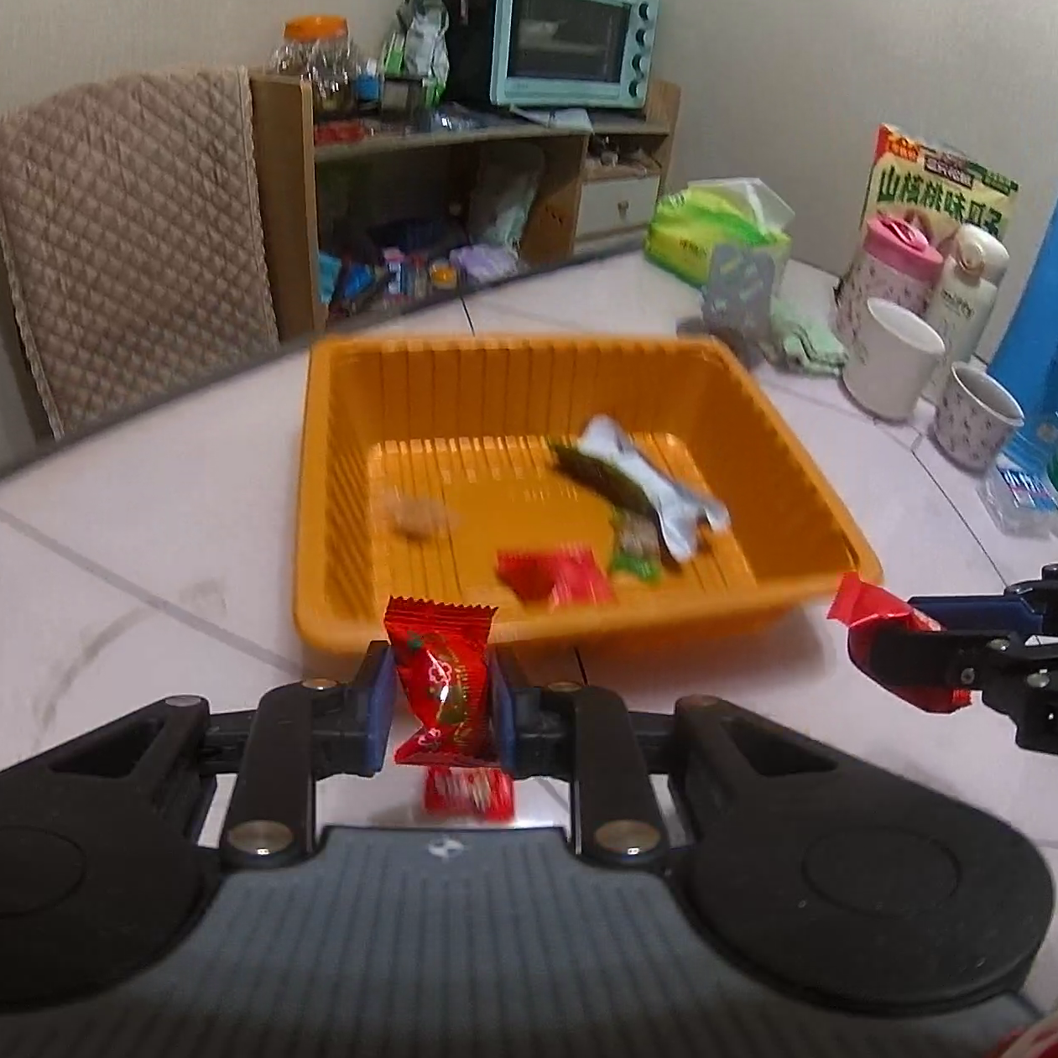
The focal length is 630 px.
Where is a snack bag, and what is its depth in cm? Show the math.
Location: (440, 643)
Edge pixels: (434, 764), (440, 603)
Size in the image = √((440 - 434)² + (764 - 603)²) = 161 px
Actual size ≈ 4.1 cm
Depth = focal length · actual size / size in the image = 630 · 4.1 / 161 = 16.0 cm
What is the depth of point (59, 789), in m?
0.061
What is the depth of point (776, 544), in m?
0.325
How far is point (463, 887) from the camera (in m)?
0.053
